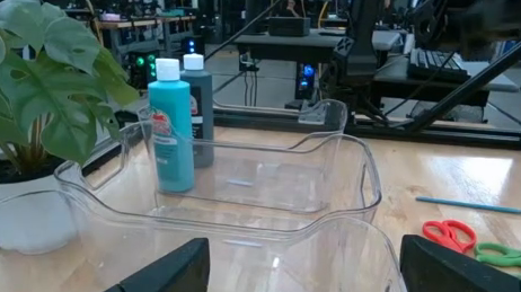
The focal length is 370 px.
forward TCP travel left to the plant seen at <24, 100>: 16 cm
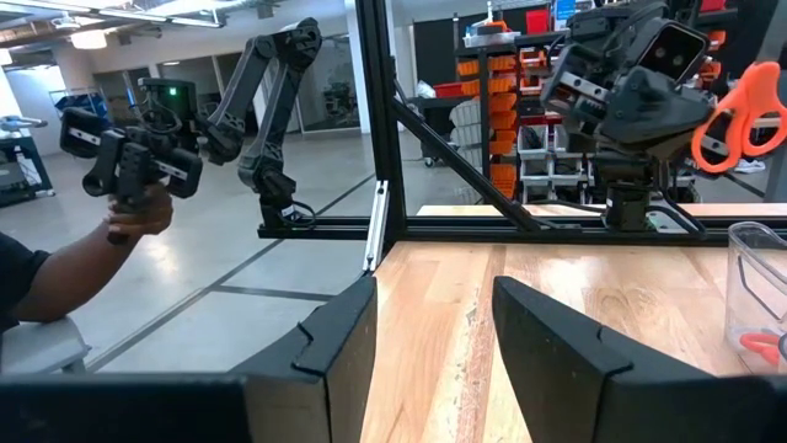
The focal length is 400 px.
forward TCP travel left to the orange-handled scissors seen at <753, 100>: 18 cm
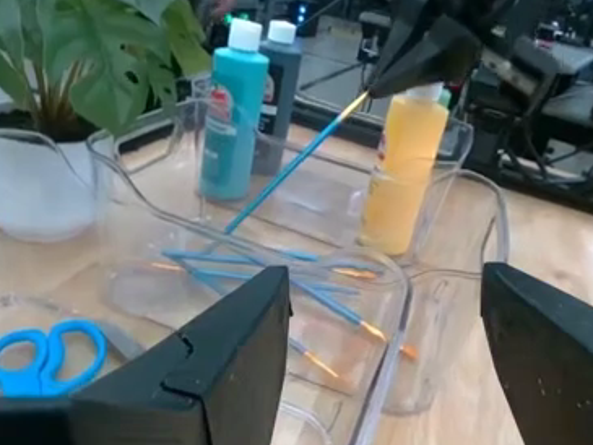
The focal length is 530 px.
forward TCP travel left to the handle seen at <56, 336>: 15 cm
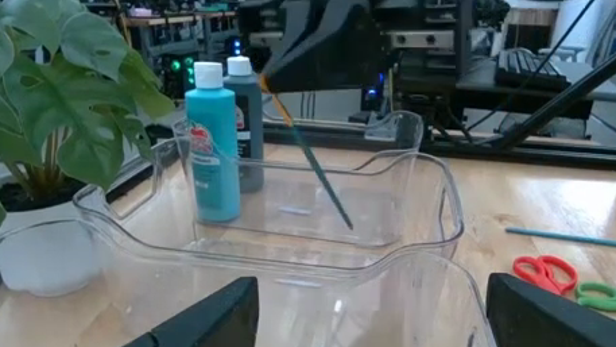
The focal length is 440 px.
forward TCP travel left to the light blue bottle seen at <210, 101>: 34 cm
